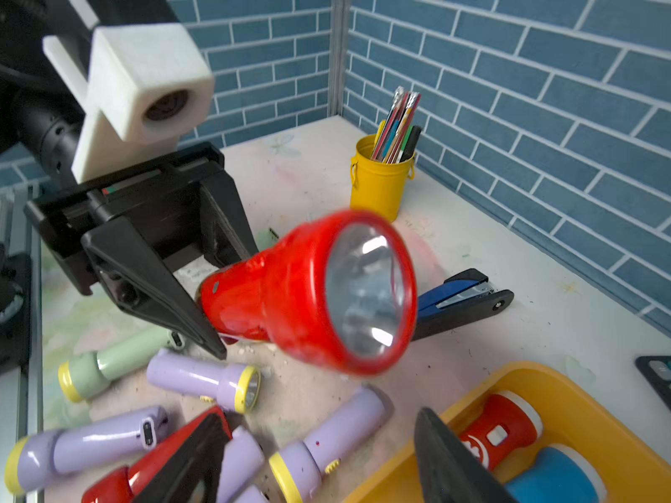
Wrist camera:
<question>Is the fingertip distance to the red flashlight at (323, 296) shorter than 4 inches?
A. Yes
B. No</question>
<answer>A</answer>
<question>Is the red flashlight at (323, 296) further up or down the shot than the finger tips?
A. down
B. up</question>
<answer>B</answer>
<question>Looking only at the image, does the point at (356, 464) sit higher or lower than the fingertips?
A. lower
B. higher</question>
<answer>A</answer>
